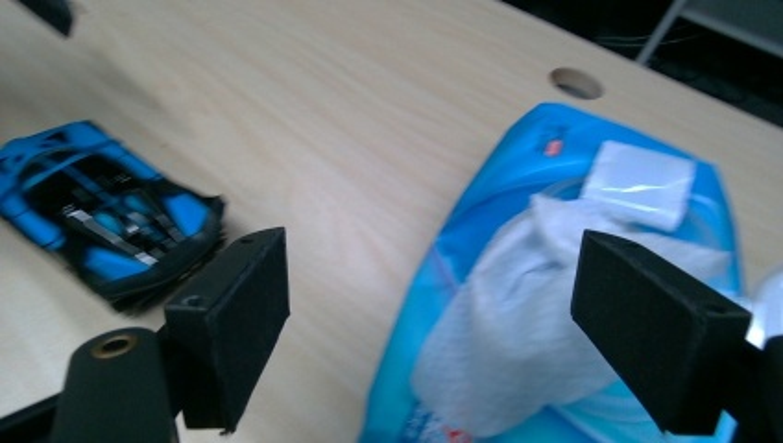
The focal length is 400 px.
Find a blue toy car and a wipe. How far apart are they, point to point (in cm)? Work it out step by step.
Blue toy car: at (132, 227), depth ≈ 18.9 cm
Wipe: at (510, 360), depth ≈ 12.2 cm
Difference across the image ≈ 16.5 cm
Depth difference = 18.9 − 12.2 = 6.7 cm
Total distance = √(difference across the image² + depth difference²) = √(16.5² + 6.7²) = 17.8 cm
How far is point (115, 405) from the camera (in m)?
0.050
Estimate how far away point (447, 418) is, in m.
0.121
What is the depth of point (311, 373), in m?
0.186
